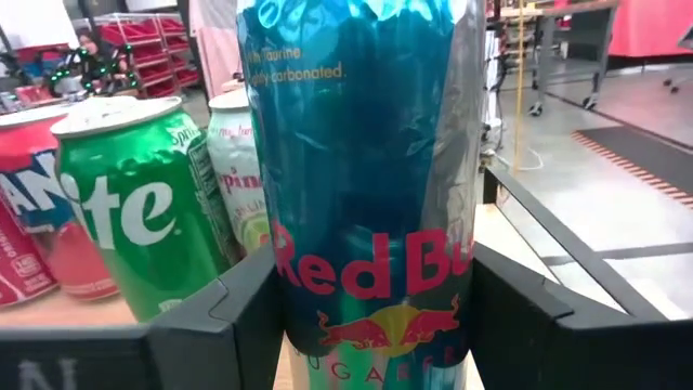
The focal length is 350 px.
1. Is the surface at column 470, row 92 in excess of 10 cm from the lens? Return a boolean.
false
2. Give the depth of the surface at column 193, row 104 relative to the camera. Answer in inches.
229 in, roughly.
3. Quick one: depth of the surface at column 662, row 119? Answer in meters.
Approximately 2.93 m.
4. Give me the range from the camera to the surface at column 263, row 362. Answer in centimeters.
Looks like 7 cm.
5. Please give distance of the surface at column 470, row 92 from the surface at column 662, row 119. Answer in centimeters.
I'd say 394 cm.
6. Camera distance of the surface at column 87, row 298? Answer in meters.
0.23 m, roughly.
